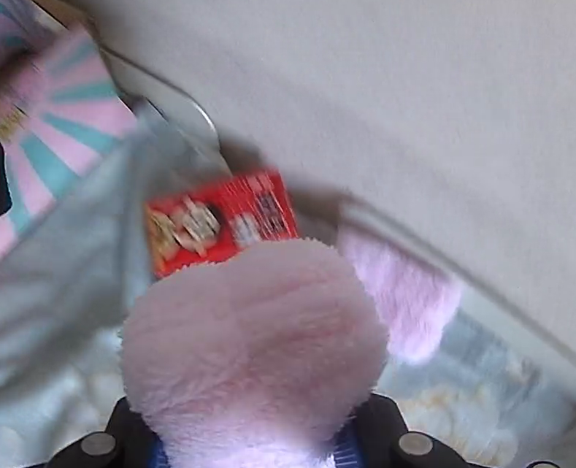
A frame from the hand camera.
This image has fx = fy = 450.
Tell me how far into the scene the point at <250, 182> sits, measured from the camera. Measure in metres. Around 0.282 metres.
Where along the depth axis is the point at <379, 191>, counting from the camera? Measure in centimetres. 20.9 centimetres from the camera.
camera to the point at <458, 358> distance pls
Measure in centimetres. 24.9 centimetres from the camera.
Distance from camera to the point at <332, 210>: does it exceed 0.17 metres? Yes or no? Yes
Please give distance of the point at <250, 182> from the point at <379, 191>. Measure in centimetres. Best guess: 10.1 centimetres.
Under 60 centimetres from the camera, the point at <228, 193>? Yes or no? Yes
